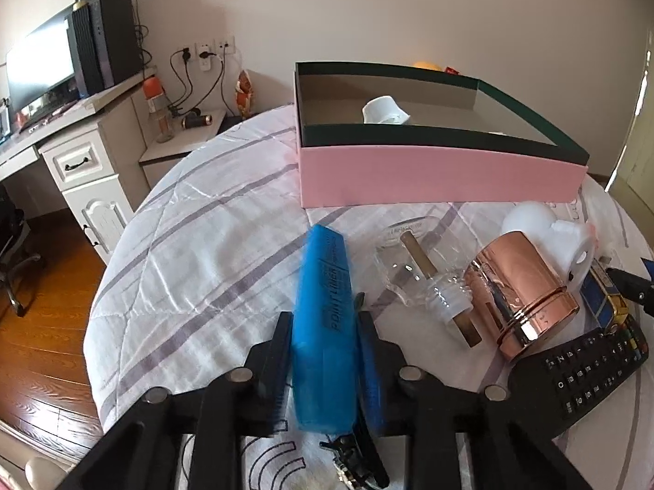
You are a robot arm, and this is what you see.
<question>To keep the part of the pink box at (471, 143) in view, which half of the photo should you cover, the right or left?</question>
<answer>left</answer>
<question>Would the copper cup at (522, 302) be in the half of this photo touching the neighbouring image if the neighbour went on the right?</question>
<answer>yes</answer>
